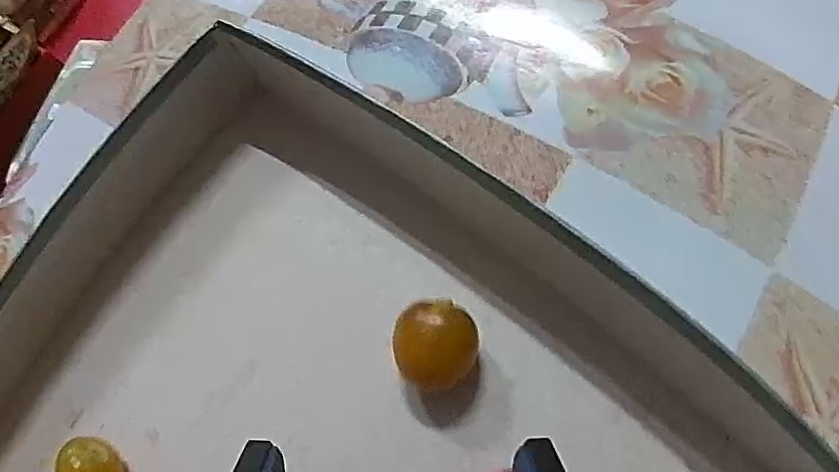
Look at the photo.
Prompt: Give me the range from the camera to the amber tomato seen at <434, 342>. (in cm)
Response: Approximately 14.6cm.

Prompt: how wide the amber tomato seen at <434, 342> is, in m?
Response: Approximately 0.021m.

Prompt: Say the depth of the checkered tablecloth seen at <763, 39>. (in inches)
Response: Approximately 6.4in.

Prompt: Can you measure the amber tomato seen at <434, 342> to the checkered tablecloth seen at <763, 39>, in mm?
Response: Approximately 148mm.

